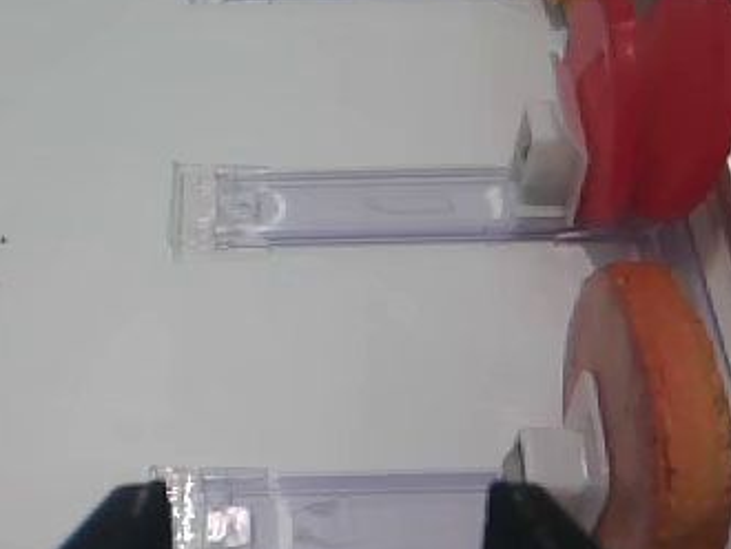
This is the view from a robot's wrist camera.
Question: How far away does point (x=85, y=299) sit from the point where this was shot, in centimeters? Leave out the unit.
Answer: 37.8

Question: what depth is point (x=368, y=322) at
Use centimeters. Leave out the unit.
Answer: 37.5

Question: Estimate the camera's range to point (x=240, y=291). Use centimeters. Leave out the unit.
Answer: 38.2

Question: Distance of point (x=435, y=339) from the lens, in centimeters? Leave out the unit.
Answer: 37.1

